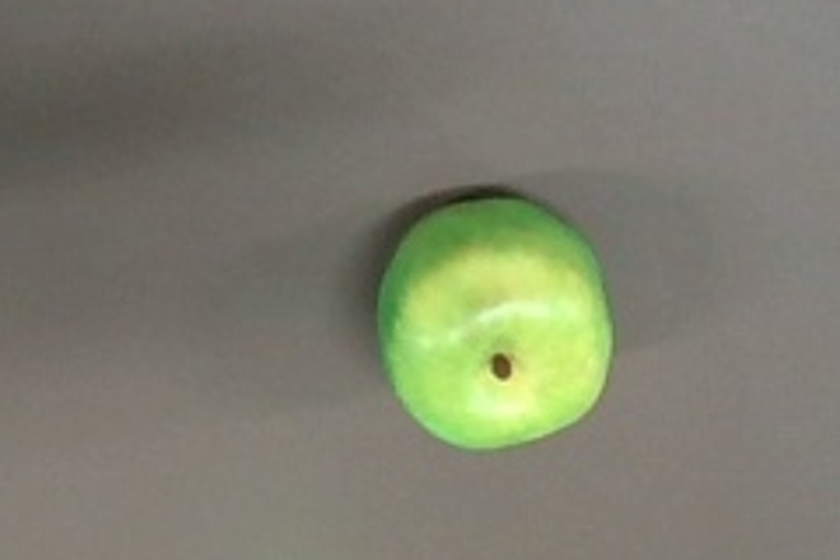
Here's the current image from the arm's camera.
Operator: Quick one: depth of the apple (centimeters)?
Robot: 43.2 centimeters from the camera.
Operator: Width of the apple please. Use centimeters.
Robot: I'd put it at 7.5 centimeters.
